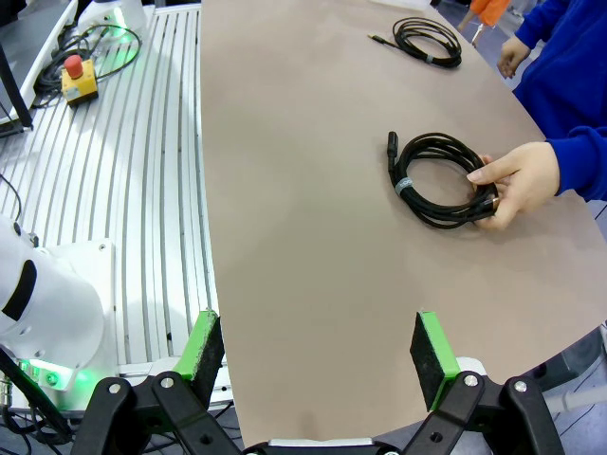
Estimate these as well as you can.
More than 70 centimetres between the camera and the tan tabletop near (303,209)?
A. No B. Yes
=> A.
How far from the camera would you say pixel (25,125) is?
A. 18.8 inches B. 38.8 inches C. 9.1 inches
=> A.
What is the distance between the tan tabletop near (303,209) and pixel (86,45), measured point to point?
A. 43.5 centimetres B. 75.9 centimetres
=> B.
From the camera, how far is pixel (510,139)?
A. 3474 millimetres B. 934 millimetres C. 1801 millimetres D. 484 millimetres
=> D.
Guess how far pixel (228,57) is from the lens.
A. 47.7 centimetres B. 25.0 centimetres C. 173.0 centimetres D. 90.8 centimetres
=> A.
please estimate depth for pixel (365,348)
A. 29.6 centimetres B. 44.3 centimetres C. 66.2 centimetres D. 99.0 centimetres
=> A.
